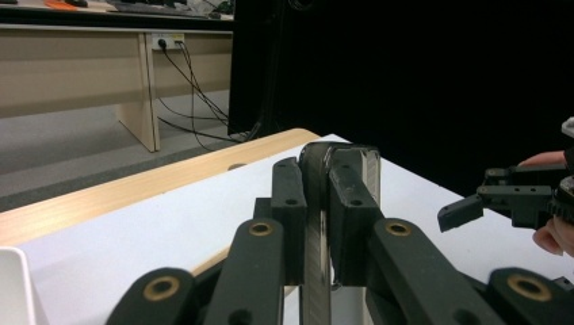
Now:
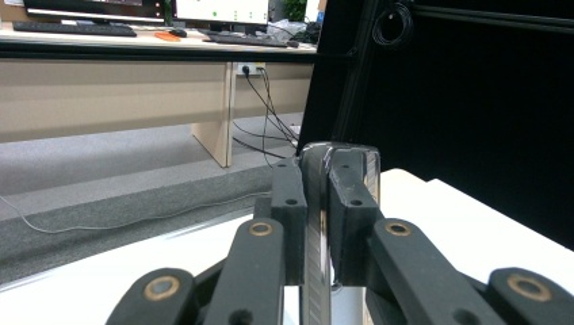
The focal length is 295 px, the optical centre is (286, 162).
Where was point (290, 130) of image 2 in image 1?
[220, 109]
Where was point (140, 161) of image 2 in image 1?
[53, 152]
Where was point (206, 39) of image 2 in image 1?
[111, 10]
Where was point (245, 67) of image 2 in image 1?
[161, 40]
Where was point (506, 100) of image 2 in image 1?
[414, 60]
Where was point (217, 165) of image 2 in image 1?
[145, 150]
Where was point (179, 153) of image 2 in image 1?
[101, 141]
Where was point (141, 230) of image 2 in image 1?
hidden
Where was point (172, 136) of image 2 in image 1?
[94, 123]
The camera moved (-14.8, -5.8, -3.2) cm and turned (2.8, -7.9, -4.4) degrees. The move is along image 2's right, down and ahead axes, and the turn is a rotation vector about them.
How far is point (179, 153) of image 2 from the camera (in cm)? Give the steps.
Match in image 1: (101, 141)
Lens distortion: small
With the camera's turn undone = (101, 141) rotated by (-2.8, 7.9, 4.4) degrees = (155, 145)
Disparity in x = 155 − 179 = -24 px
Pixels from centre = 155 − 286 = -131 px
Depth = (focal length × move right − pixels from centre × move ahead) / disparity = (295 × (-14.8) − (-131) × (-3.2)) / (-24) = (-4366 − 419.2) / (-24) = -4785.2 / (-24) = 199.4 cm
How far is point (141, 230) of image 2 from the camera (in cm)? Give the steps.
Match in image 1: hidden, so can't triangulate
Depth by eye ≈ 134.1 cm
